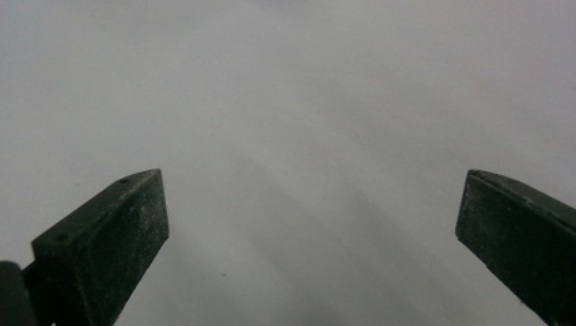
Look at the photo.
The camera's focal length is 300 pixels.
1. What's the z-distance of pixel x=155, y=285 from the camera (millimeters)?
121 mm, roughly.
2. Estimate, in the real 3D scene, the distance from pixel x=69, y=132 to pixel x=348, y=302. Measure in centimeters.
My estimate is 15 cm.
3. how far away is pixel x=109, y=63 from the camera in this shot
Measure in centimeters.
It's 16 cm away.
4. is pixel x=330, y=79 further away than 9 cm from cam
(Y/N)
Y.
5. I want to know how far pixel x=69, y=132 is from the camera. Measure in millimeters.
It's 144 mm away.
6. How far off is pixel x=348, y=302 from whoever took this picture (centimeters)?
12 cm, roughly.
